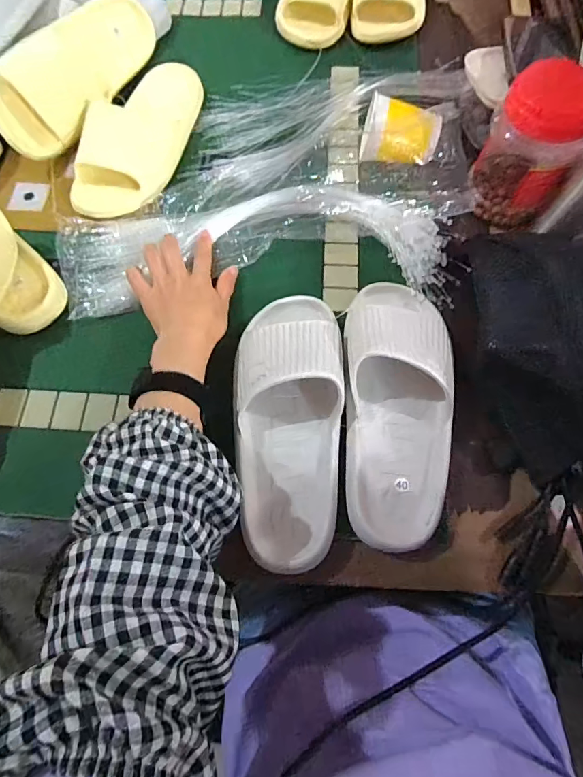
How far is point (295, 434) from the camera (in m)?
0.369
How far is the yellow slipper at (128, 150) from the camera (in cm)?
54.2
